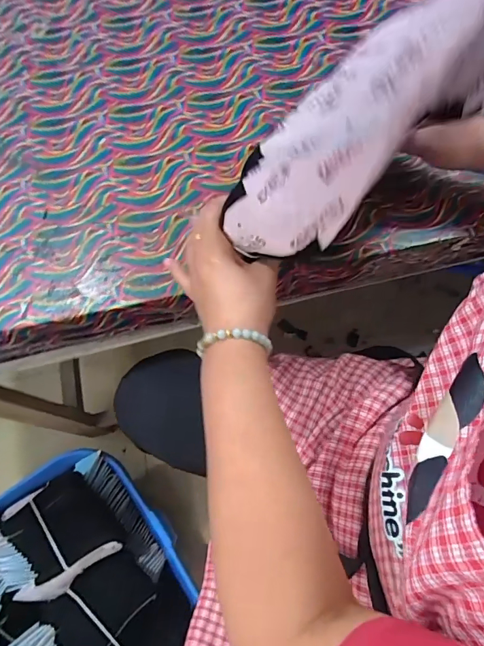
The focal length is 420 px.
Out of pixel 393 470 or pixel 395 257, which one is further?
pixel 395 257

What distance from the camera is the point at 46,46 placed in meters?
0.616

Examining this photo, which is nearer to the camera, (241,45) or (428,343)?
(241,45)

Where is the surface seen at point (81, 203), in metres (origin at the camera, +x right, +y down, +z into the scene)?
(-0.185, -0.137, 0.514)

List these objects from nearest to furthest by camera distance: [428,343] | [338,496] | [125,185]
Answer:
[338,496] → [125,185] → [428,343]

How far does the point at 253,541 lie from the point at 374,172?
236 mm

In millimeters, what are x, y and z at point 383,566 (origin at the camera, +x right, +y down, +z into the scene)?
(108, 186, 299)

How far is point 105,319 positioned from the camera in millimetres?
481

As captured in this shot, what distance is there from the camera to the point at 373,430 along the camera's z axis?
41.9cm

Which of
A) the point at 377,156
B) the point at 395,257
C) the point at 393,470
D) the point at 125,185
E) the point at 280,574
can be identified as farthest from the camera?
the point at 125,185

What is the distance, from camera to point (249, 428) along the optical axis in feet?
0.918

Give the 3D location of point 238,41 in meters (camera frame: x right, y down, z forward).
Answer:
(-0.001, -0.373, 0.586)

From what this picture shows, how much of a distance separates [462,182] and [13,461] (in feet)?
4.201

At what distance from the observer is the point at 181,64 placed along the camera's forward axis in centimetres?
58.1

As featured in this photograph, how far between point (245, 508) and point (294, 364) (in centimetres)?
26.6

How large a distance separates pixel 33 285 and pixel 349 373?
0.372 meters

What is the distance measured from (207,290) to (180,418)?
9.41 inches

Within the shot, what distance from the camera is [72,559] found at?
0.798 meters

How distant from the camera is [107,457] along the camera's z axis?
3.014 ft

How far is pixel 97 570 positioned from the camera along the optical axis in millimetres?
818

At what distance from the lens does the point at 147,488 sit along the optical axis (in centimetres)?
103.5

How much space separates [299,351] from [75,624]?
0.755m

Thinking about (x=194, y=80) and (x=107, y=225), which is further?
(x=194, y=80)
